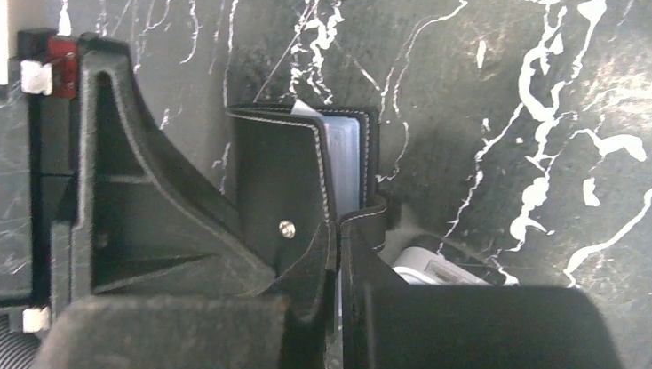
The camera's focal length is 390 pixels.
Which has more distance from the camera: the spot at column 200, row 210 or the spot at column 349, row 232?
The more distant is the spot at column 200, row 210.
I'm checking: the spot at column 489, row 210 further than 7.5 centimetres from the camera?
yep
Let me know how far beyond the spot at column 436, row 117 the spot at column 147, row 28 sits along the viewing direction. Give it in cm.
Around 6.4 centimetres, I think.
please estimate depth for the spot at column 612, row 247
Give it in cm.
It's 14.6 centimetres away.
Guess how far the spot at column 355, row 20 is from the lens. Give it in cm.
Looks like 17.0 centimetres.
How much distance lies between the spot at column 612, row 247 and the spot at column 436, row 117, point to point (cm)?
It comes to 8.7 centimetres.
